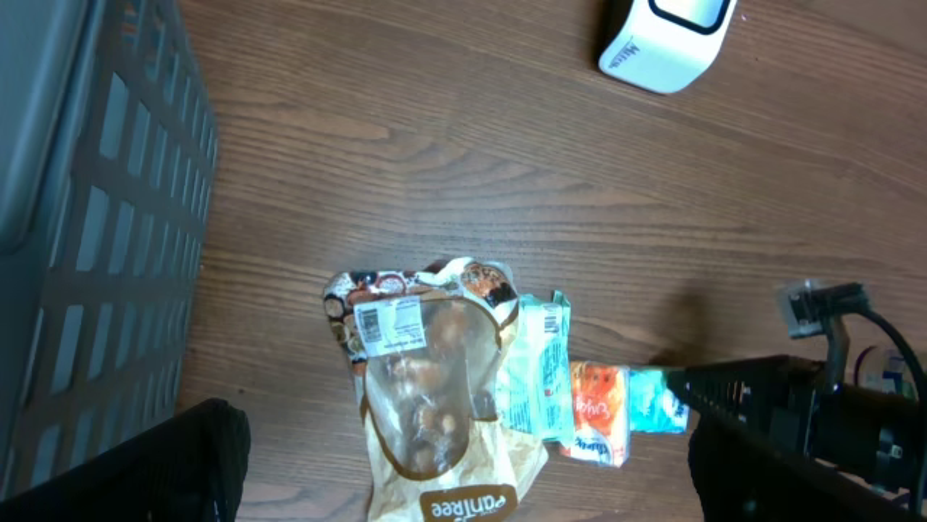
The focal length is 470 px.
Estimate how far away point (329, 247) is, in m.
0.37
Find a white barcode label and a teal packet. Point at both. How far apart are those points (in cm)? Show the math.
White barcode label: pixel (387, 319), depth ≈ 33.8 cm
Teal packet: pixel (532, 379), depth ≈ 37.5 cm
Gap across the image ≈ 12.1 cm
Depth gap = 37.5 - 33.8 = 3.7 cm
Total distance = sqrt(gap across the image^2 + depth gap^2) = sqrt(12.1^2 + 3.7^2) = 12.7 cm
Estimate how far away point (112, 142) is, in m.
0.15
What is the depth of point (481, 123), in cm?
40.5
